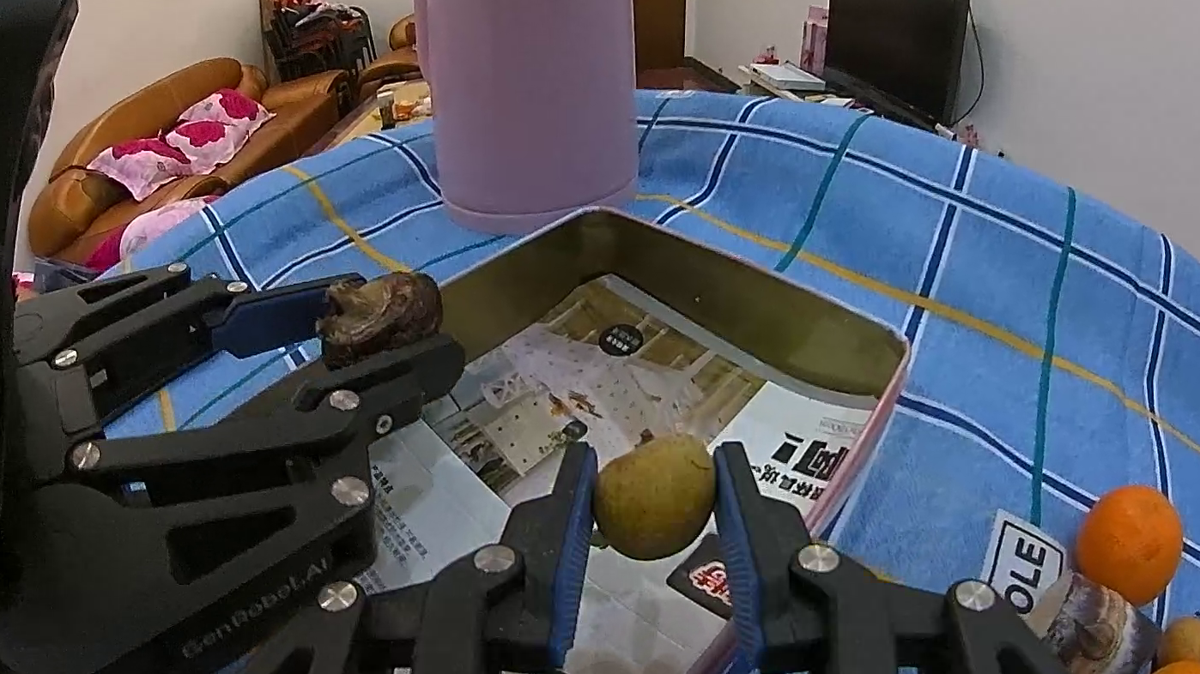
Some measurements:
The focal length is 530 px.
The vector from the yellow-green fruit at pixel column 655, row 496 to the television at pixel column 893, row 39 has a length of 1.943 m.
